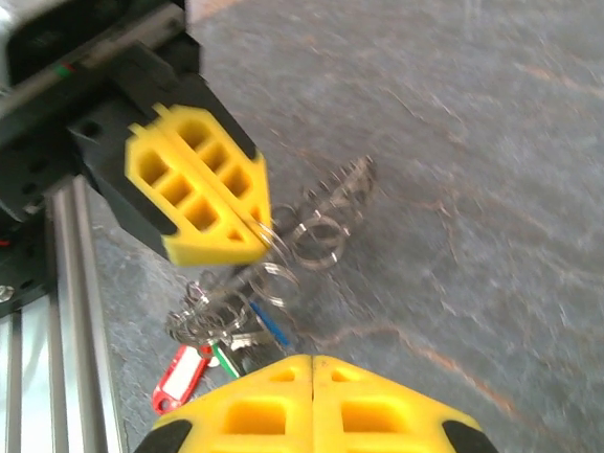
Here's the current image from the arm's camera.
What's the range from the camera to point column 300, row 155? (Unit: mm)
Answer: 344
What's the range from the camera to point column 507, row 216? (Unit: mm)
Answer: 262
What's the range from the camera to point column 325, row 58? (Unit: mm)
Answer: 423
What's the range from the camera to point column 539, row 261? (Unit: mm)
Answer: 239
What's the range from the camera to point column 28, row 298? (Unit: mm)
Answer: 318
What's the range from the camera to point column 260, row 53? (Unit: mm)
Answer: 459
